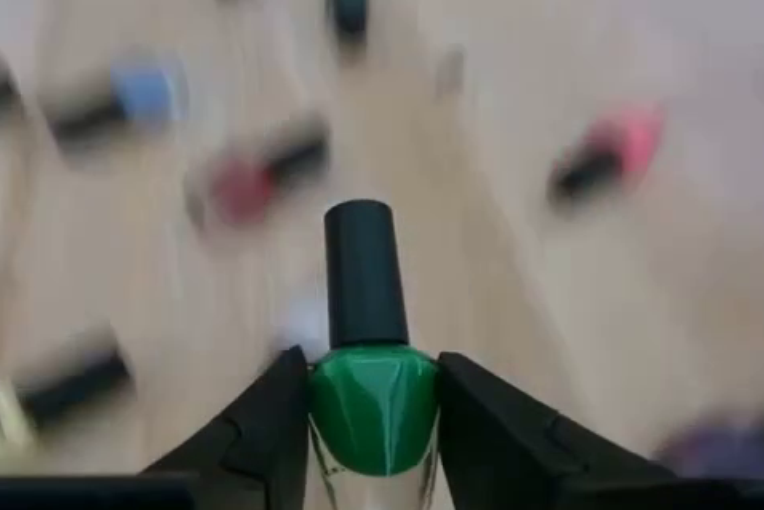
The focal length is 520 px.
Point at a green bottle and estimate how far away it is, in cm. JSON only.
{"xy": [373, 378], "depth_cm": 8.8}
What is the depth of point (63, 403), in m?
0.16
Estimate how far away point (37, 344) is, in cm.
17.8
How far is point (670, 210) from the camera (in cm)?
22.0
